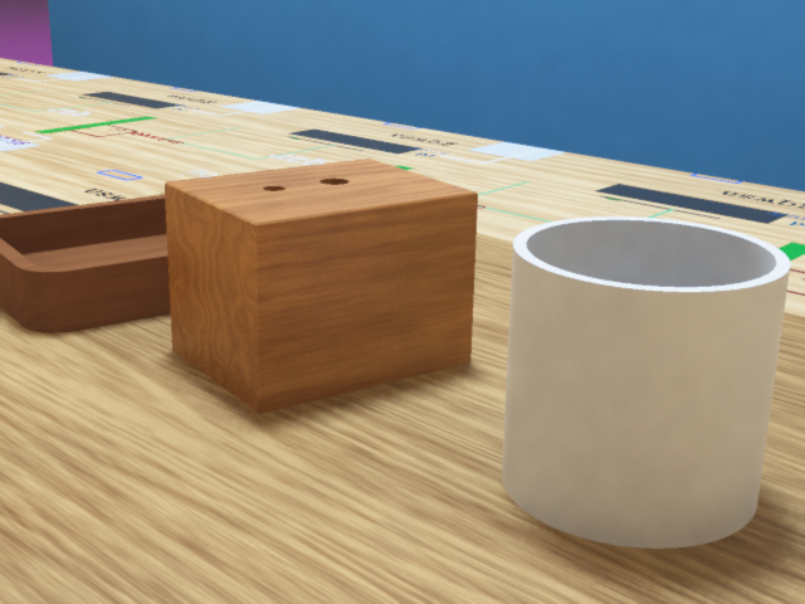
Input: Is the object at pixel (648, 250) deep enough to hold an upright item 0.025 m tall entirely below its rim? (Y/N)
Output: Y
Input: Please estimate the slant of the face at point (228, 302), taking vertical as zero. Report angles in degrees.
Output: 0°
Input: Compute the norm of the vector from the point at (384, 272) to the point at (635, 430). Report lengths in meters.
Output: 0.098 m
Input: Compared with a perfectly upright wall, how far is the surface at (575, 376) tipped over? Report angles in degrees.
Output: 0°
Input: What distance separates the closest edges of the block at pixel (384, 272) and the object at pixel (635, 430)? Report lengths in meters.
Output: 0.049 m
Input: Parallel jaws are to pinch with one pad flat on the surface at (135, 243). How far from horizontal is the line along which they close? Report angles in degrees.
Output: 88°
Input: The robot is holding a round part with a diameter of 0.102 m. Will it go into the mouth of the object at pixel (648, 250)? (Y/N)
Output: N
